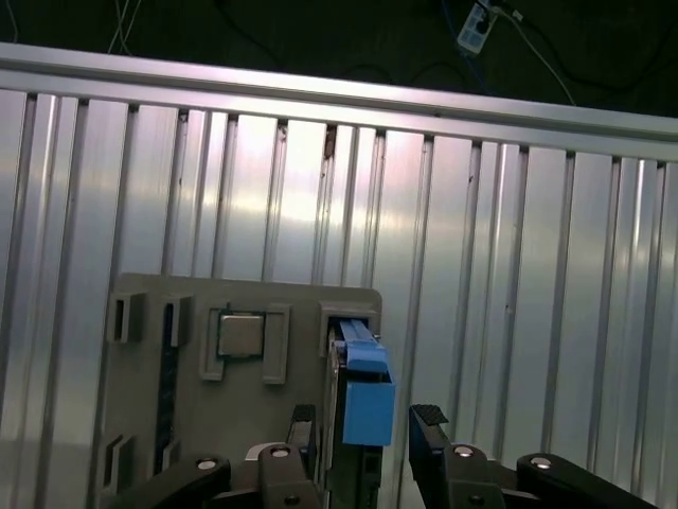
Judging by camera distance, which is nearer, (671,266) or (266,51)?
(671,266)

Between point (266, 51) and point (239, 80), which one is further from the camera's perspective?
point (266, 51)

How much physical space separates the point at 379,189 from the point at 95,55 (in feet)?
0.824

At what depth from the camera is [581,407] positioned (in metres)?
0.342

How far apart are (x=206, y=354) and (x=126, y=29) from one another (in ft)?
4.018

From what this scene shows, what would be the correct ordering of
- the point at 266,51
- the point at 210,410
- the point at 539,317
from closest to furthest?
the point at 210,410
the point at 539,317
the point at 266,51

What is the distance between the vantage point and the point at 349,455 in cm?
18.0

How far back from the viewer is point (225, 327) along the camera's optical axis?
0.313 metres

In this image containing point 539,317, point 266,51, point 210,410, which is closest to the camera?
point 210,410

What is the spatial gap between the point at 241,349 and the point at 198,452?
0.089 metres

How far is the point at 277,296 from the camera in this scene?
1.070 ft

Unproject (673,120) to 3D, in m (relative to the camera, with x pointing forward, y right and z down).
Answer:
(0.347, 0.280, -0.117)

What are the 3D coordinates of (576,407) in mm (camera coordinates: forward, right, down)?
(342, 197, 121)

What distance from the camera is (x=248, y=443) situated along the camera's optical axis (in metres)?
0.324

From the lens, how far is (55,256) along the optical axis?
0.328 m

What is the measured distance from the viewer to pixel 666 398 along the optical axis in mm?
345

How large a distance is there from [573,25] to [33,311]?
57.99 inches

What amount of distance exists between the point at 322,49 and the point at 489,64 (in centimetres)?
48.1

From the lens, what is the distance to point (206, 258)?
333 millimetres

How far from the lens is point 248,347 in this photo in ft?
1.038

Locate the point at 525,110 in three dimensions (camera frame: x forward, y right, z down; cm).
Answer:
(34.3, 15.5, -12.3)

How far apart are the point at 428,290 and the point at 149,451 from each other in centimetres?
24.0

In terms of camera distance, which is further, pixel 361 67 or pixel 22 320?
pixel 361 67
